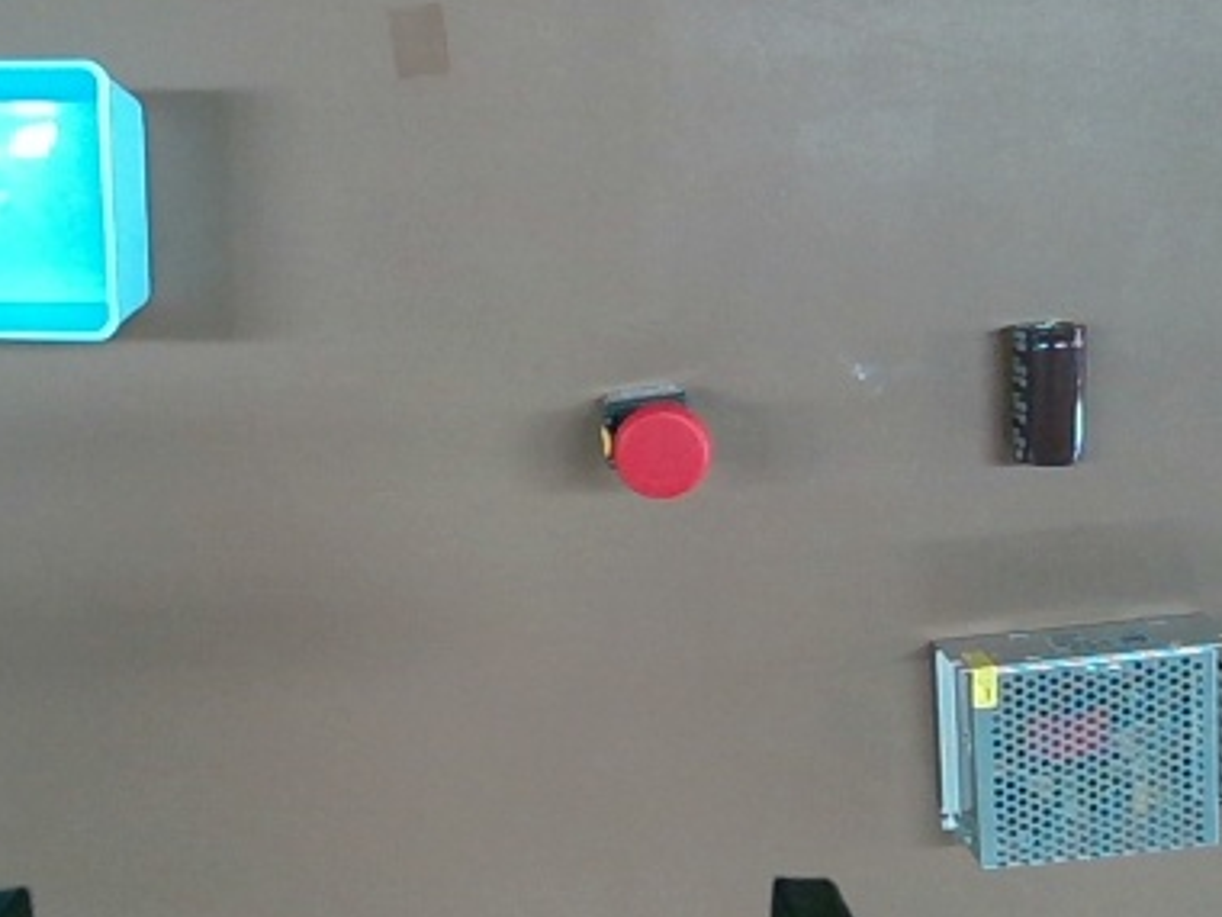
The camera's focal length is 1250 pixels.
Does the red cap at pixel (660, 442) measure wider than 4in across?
no
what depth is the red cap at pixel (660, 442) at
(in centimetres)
50cm
